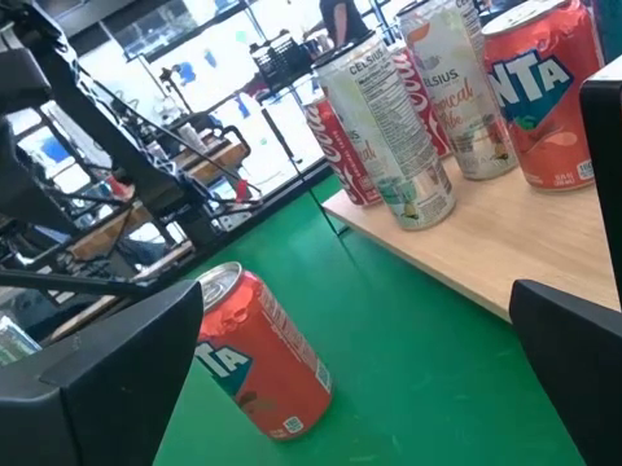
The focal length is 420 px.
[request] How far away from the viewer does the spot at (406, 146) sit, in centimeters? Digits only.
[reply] 31.8
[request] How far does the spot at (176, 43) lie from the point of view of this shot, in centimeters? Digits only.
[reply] 302.0
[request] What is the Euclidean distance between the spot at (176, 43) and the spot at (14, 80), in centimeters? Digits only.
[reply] 304.7
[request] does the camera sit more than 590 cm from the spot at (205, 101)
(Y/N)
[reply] N
